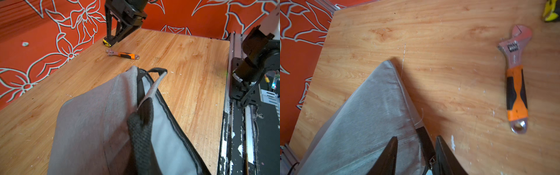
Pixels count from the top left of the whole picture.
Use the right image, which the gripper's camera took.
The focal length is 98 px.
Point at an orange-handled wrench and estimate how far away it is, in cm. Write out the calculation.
Pixel: (515, 79)
Edges: (510, 126), (515, 25)
Size in the image = sqrt((515 - 510)^2 + (126 - 25)^2) = 101 px
True size: about 19.8 cm
Depth = focal length * true size / size in the image = 98 * 19.8 / 101 = 19.2 cm
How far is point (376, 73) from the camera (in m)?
0.284
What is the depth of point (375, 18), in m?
0.418
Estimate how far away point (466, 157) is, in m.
0.206
